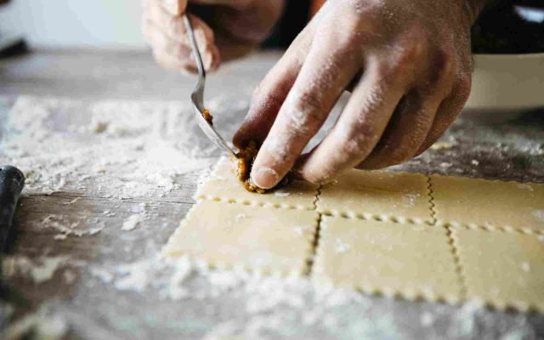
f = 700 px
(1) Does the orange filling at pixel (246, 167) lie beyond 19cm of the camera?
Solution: yes
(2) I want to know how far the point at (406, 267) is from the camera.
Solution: 32.8cm
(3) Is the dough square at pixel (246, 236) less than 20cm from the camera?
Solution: no
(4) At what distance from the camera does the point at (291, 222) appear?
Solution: 35.9cm
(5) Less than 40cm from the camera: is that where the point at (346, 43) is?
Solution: yes
